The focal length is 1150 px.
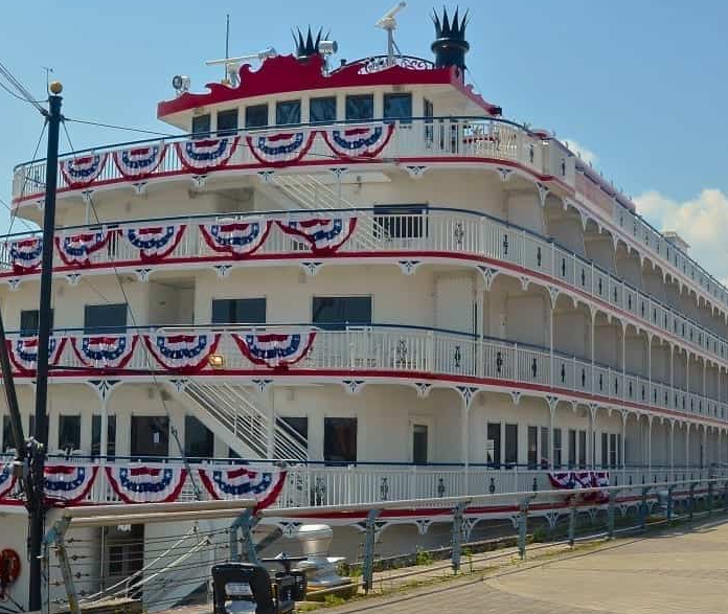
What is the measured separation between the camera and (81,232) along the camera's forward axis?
28.7 metres

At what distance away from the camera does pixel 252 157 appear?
27.7 meters

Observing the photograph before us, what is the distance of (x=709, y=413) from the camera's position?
161ft

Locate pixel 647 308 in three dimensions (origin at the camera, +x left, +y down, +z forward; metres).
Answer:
(-9.46, 0.04, 38.78)

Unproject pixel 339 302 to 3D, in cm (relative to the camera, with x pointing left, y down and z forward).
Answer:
(58, -10, 2694)

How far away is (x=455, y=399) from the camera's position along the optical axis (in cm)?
2714

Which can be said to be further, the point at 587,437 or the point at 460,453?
the point at 587,437

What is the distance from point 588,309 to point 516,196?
13.1 feet

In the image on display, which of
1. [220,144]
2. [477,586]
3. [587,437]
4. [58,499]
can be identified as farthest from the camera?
[587,437]

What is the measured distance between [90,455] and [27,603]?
463 cm

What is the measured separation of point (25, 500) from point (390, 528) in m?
7.89

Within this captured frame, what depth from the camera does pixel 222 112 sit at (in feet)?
102

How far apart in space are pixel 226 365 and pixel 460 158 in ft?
24.3

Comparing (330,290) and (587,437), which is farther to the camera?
(587,437)

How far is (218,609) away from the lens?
8898 mm

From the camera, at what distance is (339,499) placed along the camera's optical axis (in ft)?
71.9

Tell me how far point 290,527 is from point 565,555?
4.80 meters

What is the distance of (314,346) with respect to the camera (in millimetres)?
23964

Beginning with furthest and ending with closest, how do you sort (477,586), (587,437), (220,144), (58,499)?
(587,437) > (220,144) > (58,499) > (477,586)

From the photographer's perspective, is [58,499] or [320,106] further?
[320,106]

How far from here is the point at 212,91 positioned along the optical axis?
3088cm

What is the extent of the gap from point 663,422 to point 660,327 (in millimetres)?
4114

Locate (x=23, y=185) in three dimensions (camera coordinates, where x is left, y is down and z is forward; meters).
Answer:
(9.21, -3.29, 30.69)
